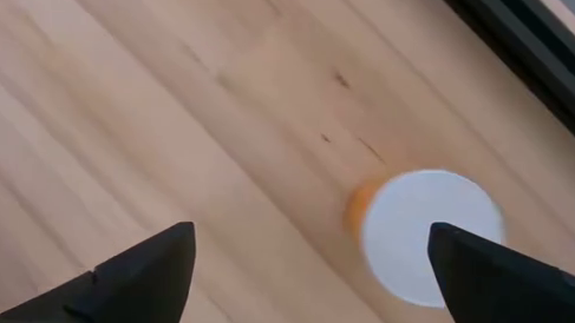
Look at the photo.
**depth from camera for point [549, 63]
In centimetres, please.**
Its depth is about 18 centimetres.

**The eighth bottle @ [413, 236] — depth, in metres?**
0.12 metres.

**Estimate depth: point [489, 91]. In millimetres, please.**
Close to 191 millimetres.

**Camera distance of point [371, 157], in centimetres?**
Approximately 19 centimetres.

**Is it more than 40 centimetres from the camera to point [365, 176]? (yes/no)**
No.

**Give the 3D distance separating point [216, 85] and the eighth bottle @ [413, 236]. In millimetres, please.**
About 121 millimetres, straight-line.

